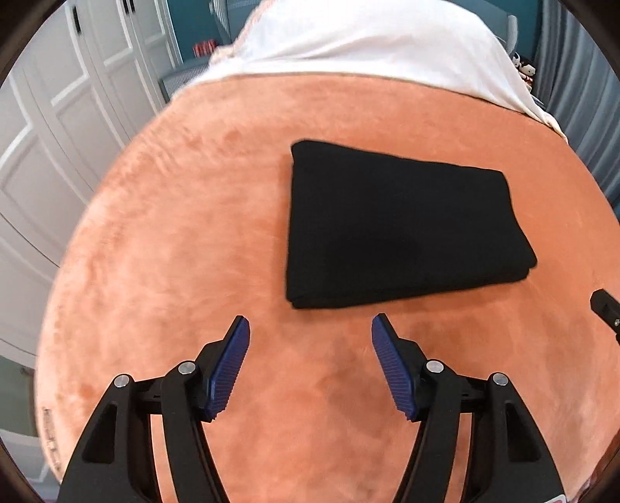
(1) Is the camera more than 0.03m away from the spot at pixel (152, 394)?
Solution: Yes
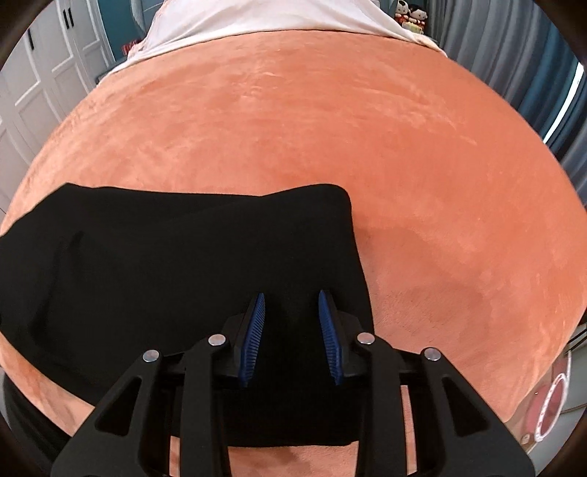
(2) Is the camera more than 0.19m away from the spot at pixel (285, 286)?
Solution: No
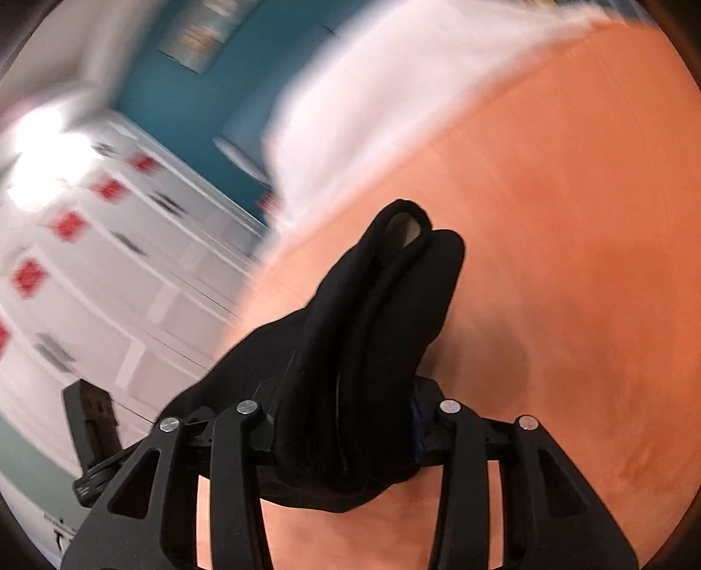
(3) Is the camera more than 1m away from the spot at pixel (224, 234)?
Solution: Yes
